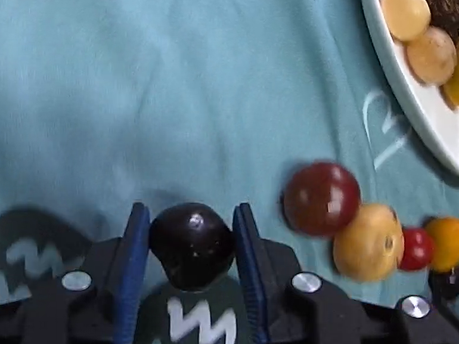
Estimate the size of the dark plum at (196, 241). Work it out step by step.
Real span ≈ 2.7 cm
Edges: (160, 264), (226, 223)
Apparent span = √((226 - 160)² + (264 - 223)²) = 78 px
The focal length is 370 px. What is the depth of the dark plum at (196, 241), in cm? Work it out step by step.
Depth = focal length · real span / apparent span = 370 · 2.7 / 78 = 12.8 cm
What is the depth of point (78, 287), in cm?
7.5
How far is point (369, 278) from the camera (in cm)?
16.4
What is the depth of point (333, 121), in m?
0.20
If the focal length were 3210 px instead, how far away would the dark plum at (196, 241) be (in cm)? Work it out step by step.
Depth = focal length · real span / apparent span = 3210 · 2.7 / 78 = 111.1 cm
